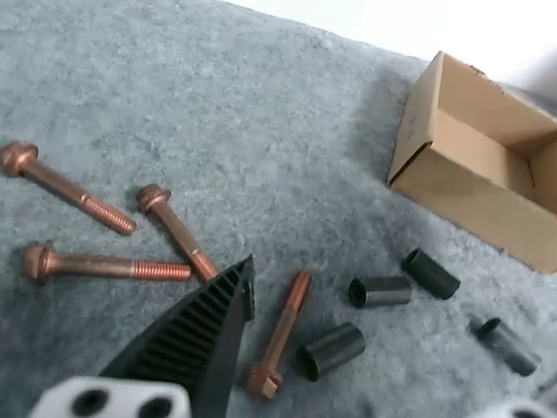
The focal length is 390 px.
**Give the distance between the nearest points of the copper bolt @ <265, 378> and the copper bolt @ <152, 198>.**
Around 39 mm

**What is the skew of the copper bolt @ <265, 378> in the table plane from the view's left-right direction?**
Around 64 deg

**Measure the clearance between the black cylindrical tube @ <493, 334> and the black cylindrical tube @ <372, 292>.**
Around 56 mm

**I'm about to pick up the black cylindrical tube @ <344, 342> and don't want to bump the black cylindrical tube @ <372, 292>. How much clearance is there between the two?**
Around 19 mm

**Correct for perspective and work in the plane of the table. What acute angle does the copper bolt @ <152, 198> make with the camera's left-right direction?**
Around 52 deg

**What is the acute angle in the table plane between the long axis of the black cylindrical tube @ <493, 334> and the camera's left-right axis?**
Around 46 deg

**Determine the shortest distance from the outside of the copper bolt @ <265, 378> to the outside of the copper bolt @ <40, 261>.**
Around 50 mm

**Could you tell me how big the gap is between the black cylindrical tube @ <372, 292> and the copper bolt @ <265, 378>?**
Around 26 mm

